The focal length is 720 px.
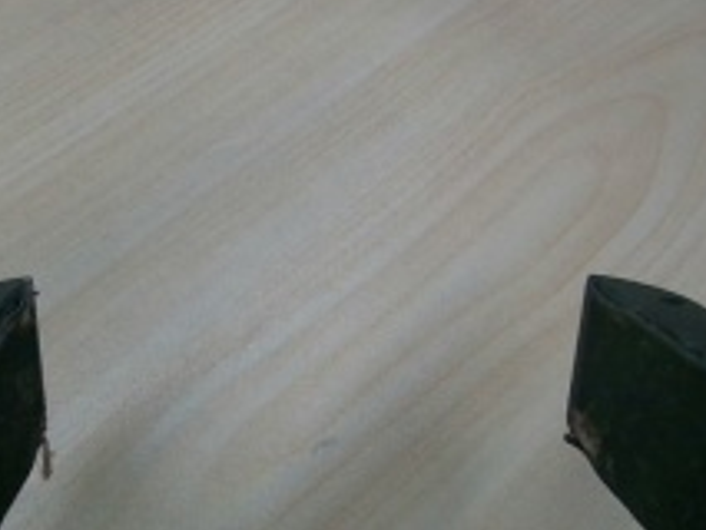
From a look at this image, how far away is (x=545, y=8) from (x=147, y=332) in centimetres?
12.4

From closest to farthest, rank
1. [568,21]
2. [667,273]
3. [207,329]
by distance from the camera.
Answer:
[207,329]
[667,273]
[568,21]

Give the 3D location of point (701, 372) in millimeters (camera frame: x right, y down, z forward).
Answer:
(34, 11, 76)

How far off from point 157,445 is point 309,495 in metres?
0.03

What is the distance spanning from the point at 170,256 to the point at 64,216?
23mm

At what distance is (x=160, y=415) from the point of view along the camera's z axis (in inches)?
4.63

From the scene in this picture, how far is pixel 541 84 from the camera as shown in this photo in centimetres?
16.8

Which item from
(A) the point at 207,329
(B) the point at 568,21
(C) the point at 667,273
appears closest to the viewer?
(A) the point at 207,329

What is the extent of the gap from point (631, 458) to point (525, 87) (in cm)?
10.1

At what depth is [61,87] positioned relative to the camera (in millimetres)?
149

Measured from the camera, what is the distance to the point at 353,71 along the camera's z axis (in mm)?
163

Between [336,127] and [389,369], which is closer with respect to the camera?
[389,369]

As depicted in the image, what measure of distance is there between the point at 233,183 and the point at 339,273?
29 mm

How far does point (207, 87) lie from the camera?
15.4 cm

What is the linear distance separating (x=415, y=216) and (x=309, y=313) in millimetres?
31

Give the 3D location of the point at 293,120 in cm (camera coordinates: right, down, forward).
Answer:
(-1.3, -3.1, 15.3)

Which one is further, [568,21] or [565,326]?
[568,21]

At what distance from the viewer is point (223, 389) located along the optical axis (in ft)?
0.40

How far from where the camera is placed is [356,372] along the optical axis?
0.13m

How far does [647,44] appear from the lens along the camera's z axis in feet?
0.59

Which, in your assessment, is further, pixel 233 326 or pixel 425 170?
pixel 425 170

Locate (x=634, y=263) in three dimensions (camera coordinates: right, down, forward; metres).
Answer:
(0.054, 0.000, 0.147)

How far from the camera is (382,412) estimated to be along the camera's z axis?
0.408 ft
